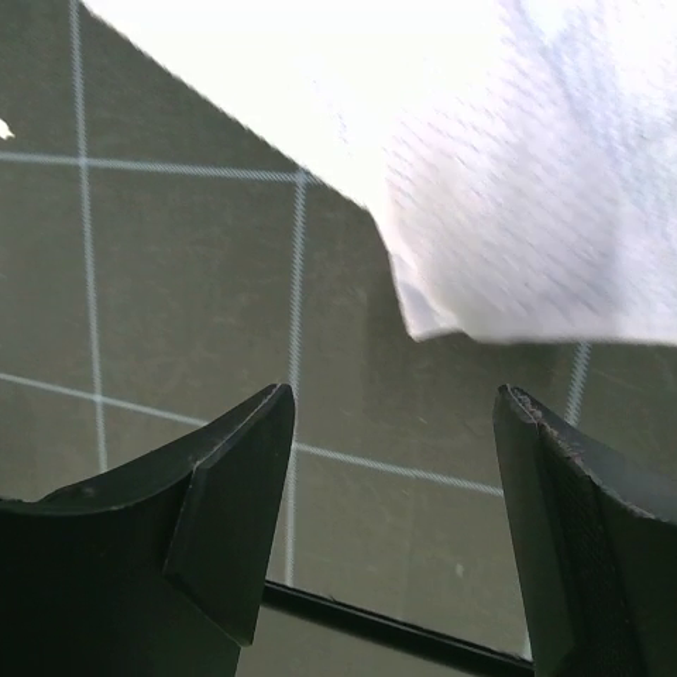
fingertips → the white towel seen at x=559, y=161 (cm):
8.6
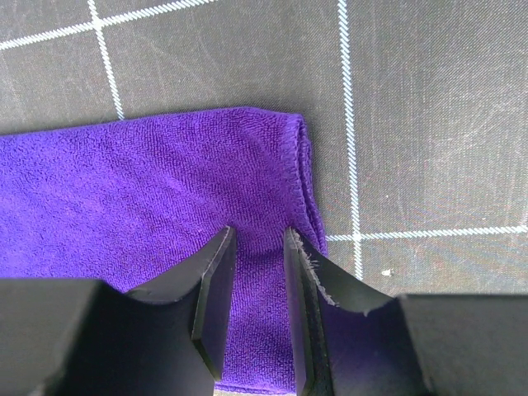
fingertips → the purple towel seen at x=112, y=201 (cm):
7.7
